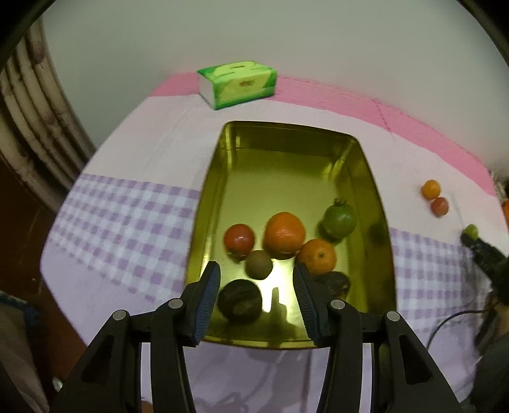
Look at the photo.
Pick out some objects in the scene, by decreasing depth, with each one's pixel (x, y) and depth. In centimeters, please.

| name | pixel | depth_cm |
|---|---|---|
| green tissue pack | [224, 85] | 28.0 |
| gold metal tray | [258, 171] | 24.1 |
| green tomato | [339, 220] | 18.3 |
| small red tomato | [239, 240] | 17.1 |
| orange fruit | [284, 233] | 16.9 |
| dark round fruit | [259, 265] | 16.8 |
| orange fruit | [318, 255] | 16.4 |
| dark round fruit | [338, 284] | 14.8 |
| dark round fruit | [240, 301] | 14.5 |

